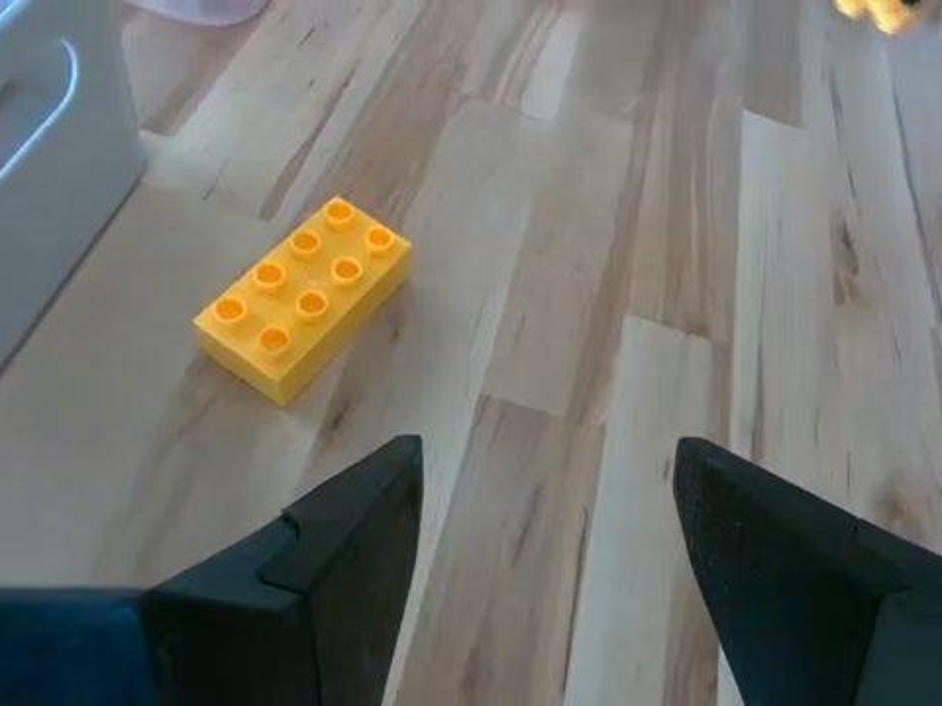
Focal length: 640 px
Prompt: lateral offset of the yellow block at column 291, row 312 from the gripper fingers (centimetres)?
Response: Something like 7.3 cm left.

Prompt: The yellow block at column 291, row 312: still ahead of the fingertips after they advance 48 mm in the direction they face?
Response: Yes.

